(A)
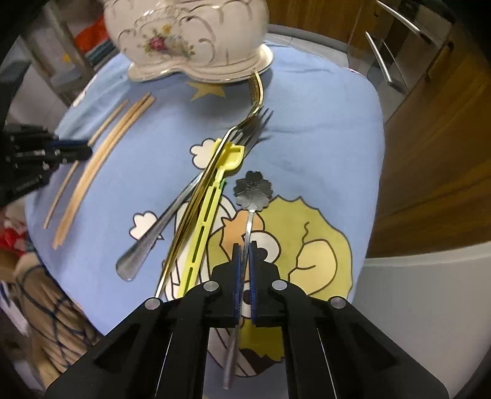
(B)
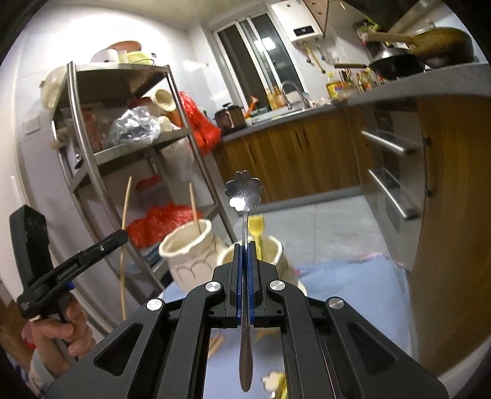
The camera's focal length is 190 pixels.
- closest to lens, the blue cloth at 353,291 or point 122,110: the blue cloth at 353,291
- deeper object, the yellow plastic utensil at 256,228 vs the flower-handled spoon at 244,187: the yellow plastic utensil
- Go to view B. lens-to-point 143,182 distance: 90.4 cm
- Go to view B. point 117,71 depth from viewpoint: 49.2 cm
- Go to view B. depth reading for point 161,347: 5.2 cm
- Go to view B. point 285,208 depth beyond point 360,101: 104.6 cm
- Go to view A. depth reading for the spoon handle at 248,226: 13.0 cm
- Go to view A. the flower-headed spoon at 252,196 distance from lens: 13.7 cm
